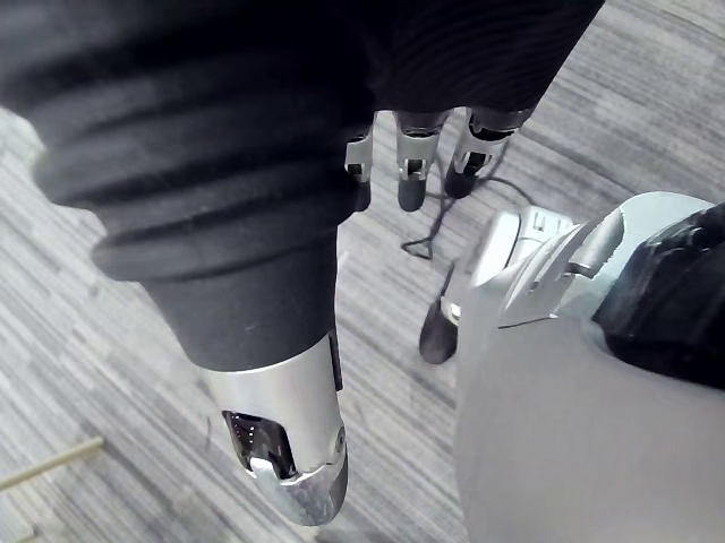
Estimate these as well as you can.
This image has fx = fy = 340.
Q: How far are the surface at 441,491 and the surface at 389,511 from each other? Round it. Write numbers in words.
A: eleven centimetres
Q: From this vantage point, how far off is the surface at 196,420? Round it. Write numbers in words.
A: seventy-four centimetres
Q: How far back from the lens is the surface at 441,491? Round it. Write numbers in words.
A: fifty-nine centimetres
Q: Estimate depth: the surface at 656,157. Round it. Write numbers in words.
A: fifty centimetres
